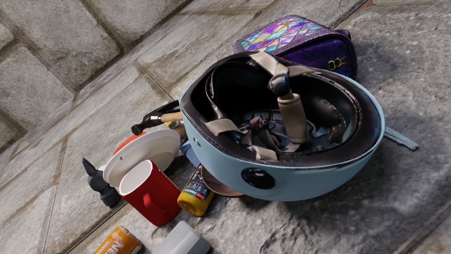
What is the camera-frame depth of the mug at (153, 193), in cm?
60.3
